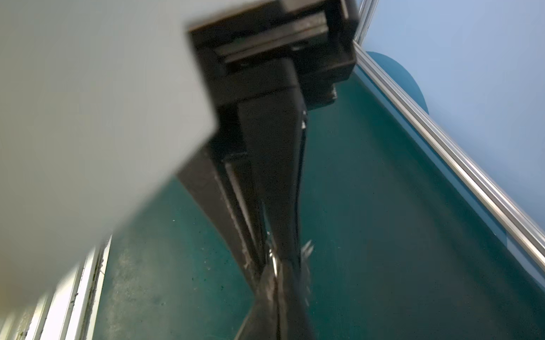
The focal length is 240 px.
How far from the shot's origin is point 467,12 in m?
0.467

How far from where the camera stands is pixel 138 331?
1.147 ft

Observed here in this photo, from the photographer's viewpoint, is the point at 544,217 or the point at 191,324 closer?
the point at 191,324

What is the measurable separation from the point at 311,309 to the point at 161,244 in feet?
0.858

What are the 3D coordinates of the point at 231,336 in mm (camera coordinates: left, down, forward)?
(57, 213, 359)

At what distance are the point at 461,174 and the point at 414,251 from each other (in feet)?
0.596

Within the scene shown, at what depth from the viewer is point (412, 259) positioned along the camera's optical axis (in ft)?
1.486

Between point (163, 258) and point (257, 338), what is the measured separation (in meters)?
0.392

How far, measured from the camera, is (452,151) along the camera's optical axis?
0.506 meters

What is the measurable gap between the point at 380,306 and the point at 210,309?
0.263 metres

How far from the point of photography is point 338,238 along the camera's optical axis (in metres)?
0.460

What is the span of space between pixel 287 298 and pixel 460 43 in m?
0.661

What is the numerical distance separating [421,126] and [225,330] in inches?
22.29

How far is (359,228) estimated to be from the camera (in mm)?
478

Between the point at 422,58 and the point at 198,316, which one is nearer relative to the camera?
the point at 198,316

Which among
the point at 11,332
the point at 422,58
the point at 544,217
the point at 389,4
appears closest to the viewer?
the point at 11,332

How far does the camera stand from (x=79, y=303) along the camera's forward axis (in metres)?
0.359

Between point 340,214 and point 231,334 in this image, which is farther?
point 340,214

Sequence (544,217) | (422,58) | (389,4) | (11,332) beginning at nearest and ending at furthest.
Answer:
(11,332)
(544,217)
(422,58)
(389,4)

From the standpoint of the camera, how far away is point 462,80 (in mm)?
511

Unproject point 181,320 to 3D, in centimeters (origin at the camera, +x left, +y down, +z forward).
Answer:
(12.8, 19.6, 36.2)

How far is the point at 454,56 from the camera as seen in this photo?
1.689 ft

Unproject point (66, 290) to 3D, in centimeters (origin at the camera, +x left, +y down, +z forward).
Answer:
(29.8, 16.0, 36.5)
